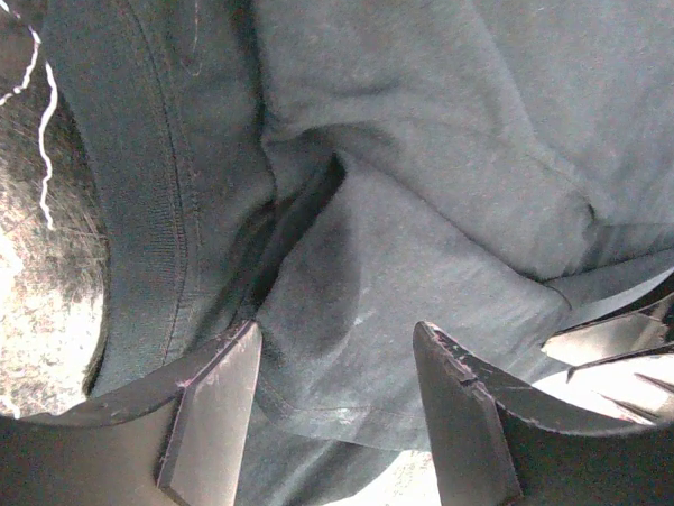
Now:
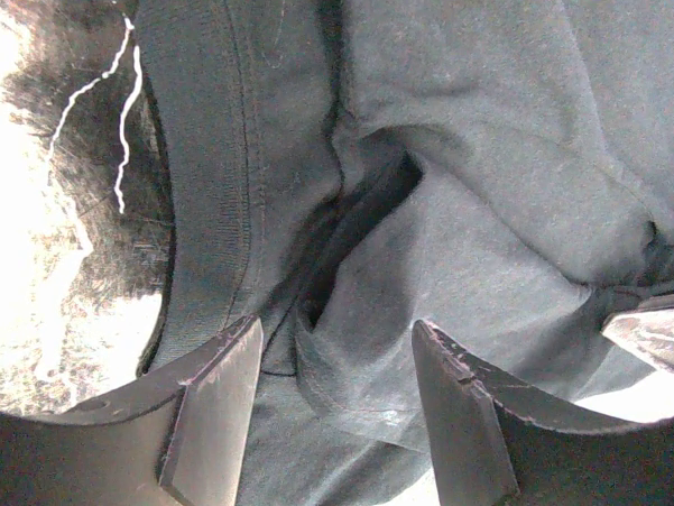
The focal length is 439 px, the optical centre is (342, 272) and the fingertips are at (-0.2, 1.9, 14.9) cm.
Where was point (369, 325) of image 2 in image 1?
[313, 321]
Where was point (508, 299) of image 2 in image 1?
[453, 292]
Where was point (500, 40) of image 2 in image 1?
[417, 39]
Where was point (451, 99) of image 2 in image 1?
[373, 97]
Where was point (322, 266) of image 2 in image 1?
[264, 267]
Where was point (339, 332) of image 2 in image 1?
[285, 329]
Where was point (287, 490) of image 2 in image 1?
[250, 492]
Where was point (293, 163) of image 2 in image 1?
[223, 168]
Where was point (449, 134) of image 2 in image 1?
[376, 131]
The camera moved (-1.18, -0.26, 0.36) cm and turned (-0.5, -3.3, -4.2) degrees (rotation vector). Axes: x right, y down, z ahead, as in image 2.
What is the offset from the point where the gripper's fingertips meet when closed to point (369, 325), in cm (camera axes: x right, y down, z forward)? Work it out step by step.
In image 1: (313, 321)
Lens distortion: small
Corrected for the turn = (313, 321) rotated by (0.5, 3.3, 4.2) degrees = (335, 316)
Shift in x = 335 - 369 = -34 px
Pixels from centre = 335 - 342 = -7 px
Depth = (focal length * move right - pixels from centre * move ahead) / shift = (439 * (-1.18) - (-7) * 0.36) / (-34) = (-518.02 - (-2.52)) / (-34) = -515.5 / (-34) = 15.2 cm
Right of the camera = (x - centre x) * depth / focal length = (369 - 342) * 15.2 / 439 = 0.9 cm
Down from the camera = (y - centre y) * depth / focal length = (325 - 272) * 15.2 / 439 = 1.8 cm
Offset = (right, down, depth) - fingertips = (0.9, 1.8, 15.2) - (-0.2, 1.9, 14.9) = (1.1, -0.1, 0.3) cm
Between the fingers? yes
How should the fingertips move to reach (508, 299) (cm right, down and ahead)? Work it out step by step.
In image 1: (453, 292)
Lens distortion: small
Corrected for the turn = (453, 292) rotated by (0.5, 3.3, 4.2) degrees = (479, 298)
Shift in x = 479 - 508 = -29 px
Pixels from centre = 479 - 342 = 137 px
Depth = (focal length * move right - pixels from centre * move ahead) / shift = (439 * (-1.18) - 137 * 0.36) / (-29) = (-518.02 - 49.32) / (-29) = -567.34 / (-29) = 19.6 cm
Right of the camera = (x - centre x) * depth / focal length = (508 - 342) * 19.6 / 439 = 7.4 cm
Down from the camera = (y - centre y) * depth / focal length = (299 - 272) * 19.6 / 439 = 1.2 cm
Offset = (right, down, depth) - fingertips = (7.4, 1.2, 19.6) - (-0.2, 1.9, 14.9) = (7.6, -0.7, 4.7) cm
Between the fingers? no
